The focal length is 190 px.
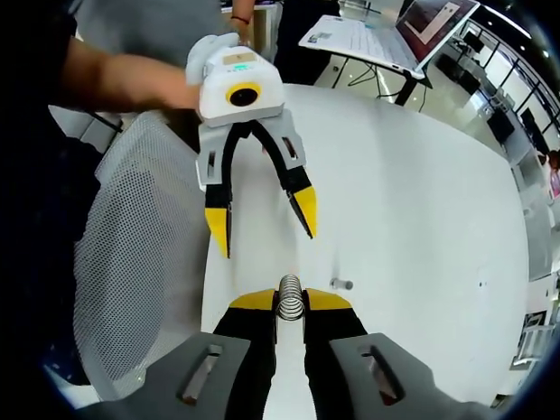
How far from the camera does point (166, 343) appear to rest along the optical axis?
20.1 cm

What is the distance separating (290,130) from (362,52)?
29.2 centimetres

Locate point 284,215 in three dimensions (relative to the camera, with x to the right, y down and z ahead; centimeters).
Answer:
(0.6, 0.8, 29.4)

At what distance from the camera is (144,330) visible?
7.03 inches

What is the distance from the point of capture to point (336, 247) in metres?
0.28

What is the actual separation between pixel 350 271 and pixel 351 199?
11.9 cm

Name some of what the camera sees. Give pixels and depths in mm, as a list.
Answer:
- short upright pin (341,284): 213 mm

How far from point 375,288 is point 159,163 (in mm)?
359

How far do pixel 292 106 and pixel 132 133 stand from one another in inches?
13.07

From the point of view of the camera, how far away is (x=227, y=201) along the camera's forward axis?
16.8 centimetres

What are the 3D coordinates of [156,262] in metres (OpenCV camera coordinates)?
(-0.174, 0.074, 0.221)

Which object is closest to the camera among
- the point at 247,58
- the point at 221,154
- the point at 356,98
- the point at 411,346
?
the point at 247,58

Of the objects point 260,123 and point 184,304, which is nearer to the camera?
point 260,123

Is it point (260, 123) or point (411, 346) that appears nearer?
point (260, 123)

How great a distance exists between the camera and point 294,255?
10.74 inches

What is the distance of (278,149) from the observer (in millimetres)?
181

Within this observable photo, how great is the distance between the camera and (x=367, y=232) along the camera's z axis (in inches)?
11.21

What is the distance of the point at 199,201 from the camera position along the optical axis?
29.3 centimetres
